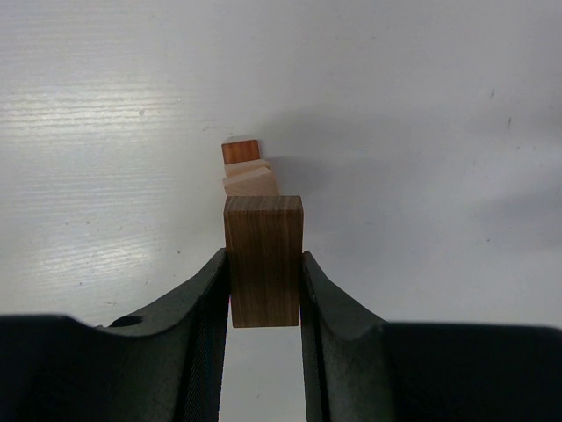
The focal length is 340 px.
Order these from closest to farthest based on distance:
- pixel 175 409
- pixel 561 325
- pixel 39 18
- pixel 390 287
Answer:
pixel 175 409 → pixel 39 18 → pixel 390 287 → pixel 561 325

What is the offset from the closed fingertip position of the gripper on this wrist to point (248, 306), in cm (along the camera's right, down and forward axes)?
(-0.7, 2.2, -0.1)

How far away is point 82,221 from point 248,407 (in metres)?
0.250

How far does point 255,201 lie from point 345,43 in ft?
0.722

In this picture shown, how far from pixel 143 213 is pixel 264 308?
7.37 inches

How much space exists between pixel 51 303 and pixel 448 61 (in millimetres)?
417

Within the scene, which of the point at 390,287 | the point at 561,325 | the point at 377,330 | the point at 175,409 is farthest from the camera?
the point at 561,325

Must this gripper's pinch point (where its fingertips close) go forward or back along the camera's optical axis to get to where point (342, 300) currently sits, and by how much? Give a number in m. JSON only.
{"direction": "back", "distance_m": 0.059}

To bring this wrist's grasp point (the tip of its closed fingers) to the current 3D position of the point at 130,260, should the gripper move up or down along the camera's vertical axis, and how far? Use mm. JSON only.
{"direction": "down", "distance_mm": 24}

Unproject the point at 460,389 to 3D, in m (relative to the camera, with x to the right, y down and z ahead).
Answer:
(0.016, 0.016, 0.030)

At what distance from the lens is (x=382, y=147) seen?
0.319 metres

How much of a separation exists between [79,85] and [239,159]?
0.443 ft

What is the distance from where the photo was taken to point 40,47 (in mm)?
253

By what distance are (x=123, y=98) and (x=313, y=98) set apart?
156 mm

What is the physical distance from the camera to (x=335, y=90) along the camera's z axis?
29.9 cm

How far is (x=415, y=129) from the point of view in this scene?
0.321 m

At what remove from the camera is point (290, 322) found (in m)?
0.152

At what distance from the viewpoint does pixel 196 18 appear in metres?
0.267

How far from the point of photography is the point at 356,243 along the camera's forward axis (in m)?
0.338

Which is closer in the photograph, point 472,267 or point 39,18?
point 39,18

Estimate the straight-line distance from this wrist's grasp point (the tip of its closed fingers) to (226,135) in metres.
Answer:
0.170

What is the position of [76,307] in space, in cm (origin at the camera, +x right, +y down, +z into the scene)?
(-18.1, 8.4, 30.3)

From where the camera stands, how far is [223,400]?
0.098m

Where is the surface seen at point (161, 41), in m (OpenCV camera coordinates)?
(-0.093, -0.134, 0.266)

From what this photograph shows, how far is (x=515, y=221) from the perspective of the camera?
1.200 ft

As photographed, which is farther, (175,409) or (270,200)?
(270,200)
